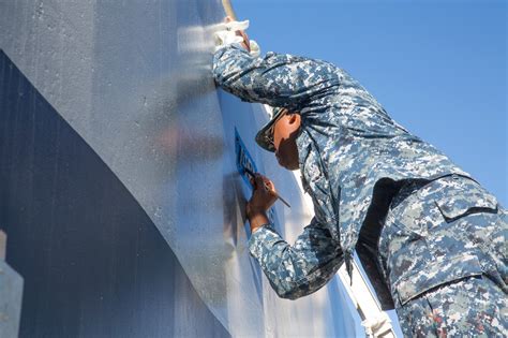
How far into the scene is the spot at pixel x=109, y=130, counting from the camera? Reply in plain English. The spot at pixel x=109, y=130 sits about 2.68 m away.
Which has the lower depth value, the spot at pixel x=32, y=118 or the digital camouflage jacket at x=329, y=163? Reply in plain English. The spot at pixel x=32, y=118 sits closer.
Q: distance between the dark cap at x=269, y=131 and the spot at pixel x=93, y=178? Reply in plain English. Just about 1.20 m.
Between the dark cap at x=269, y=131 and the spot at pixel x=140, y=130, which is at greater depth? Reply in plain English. The dark cap at x=269, y=131, it's more distant.
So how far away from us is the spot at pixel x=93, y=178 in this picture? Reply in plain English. The camera is 2.56 m from the spot at pixel x=93, y=178.
